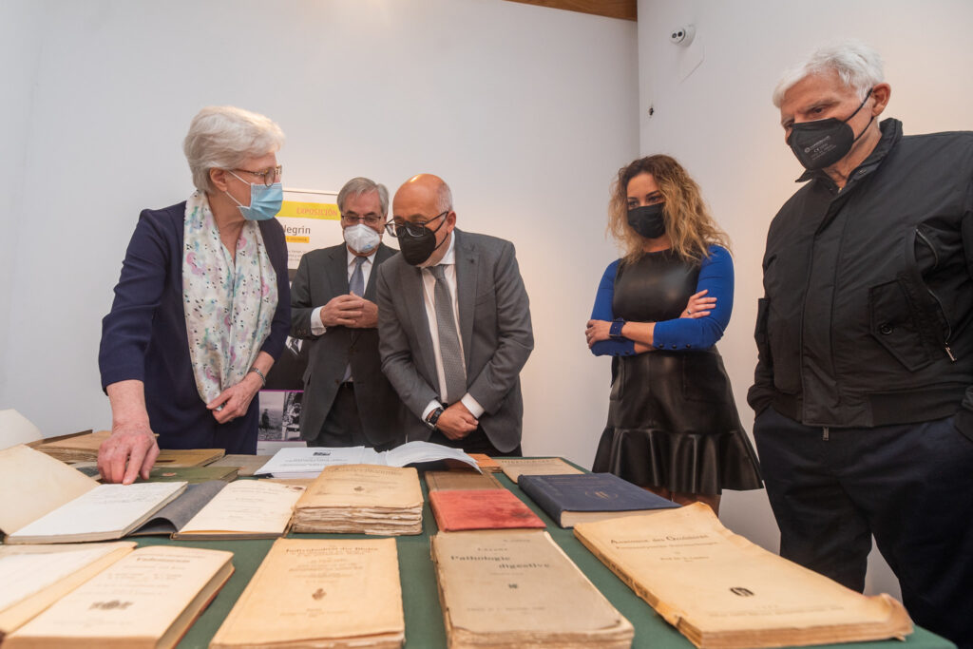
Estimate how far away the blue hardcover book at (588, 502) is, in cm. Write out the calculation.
Edge pixels: (539, 508), (678, 503)
True size ~ 27.6 cm
Apparent size = sqrt((678 - 539)**2 + (508 - 503)**2) = 139 px
Focal length ~ 520 px
Distance from the camera = focal length * true size / apparent size = 520 * 27.6 / 139 = 103.3 cm
